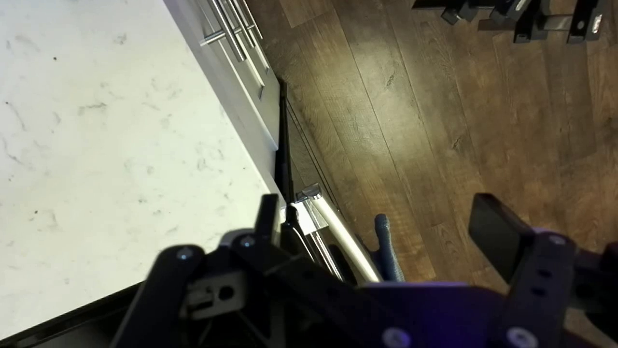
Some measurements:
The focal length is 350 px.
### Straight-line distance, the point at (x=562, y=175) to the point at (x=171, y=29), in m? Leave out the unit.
1.624

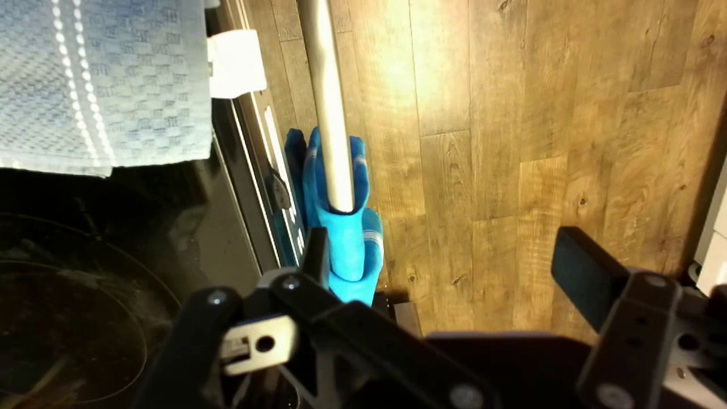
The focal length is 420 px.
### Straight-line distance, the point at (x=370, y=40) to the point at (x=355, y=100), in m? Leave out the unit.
0.165

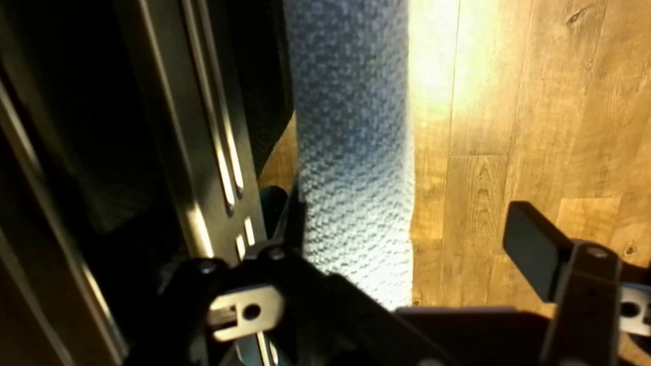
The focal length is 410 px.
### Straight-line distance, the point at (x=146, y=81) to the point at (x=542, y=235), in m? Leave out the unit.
0.133

